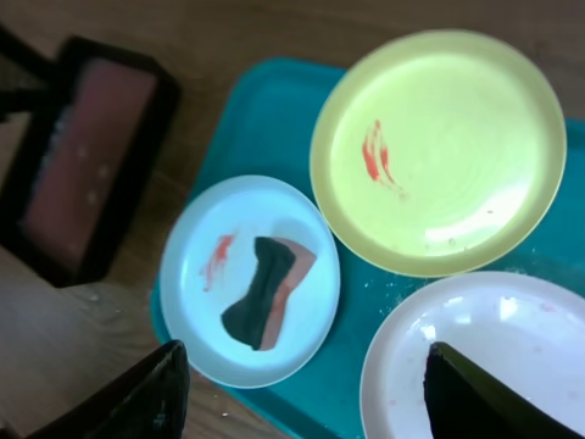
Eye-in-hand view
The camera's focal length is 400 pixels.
Q1. How far apart are the surface at (x=499, y=217) and the surface at (x=556, y=400) in real space, point to point, in cm? Just the number.
A1. 12.9

Q2. Need depth of the white plate at (x=552, y=329) from the camera. [cm] Just the number.
A2. 26.6

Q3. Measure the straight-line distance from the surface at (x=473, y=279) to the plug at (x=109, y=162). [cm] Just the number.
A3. Not visible

